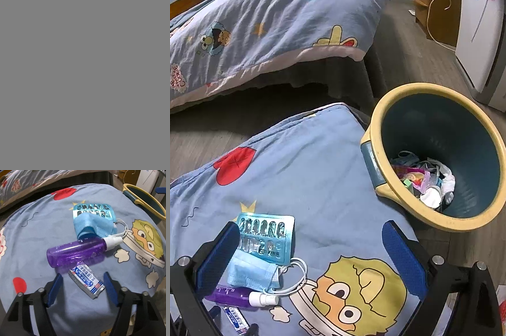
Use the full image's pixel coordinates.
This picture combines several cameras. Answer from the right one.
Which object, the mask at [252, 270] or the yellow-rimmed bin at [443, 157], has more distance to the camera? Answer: The more distant is the yellow-rimmed bin.
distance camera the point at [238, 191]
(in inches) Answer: 10.2 inches or so.
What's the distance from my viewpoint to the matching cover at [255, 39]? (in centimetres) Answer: Depth: 33.4 centimetres.
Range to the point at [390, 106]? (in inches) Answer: Its depth is about 10.8 inches.
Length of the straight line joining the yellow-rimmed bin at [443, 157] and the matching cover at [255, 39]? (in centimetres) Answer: Best guess: 56.4 centimetres.
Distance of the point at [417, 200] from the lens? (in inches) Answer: Maybe 7.6 inches.
